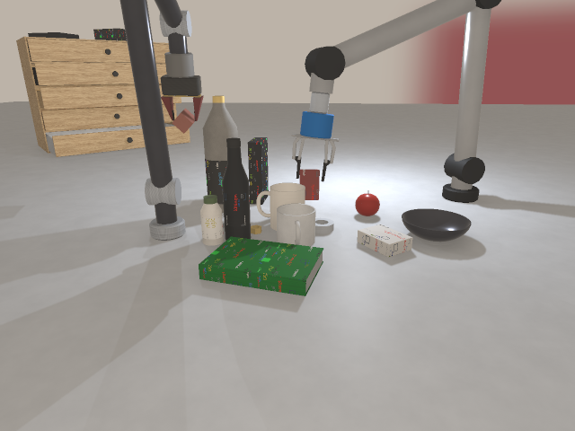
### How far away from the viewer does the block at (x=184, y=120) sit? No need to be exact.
112 centimeters

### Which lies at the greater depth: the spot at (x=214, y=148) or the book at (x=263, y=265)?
the spot at (x=214, y=148)

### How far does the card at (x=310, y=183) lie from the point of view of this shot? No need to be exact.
110 centimeters

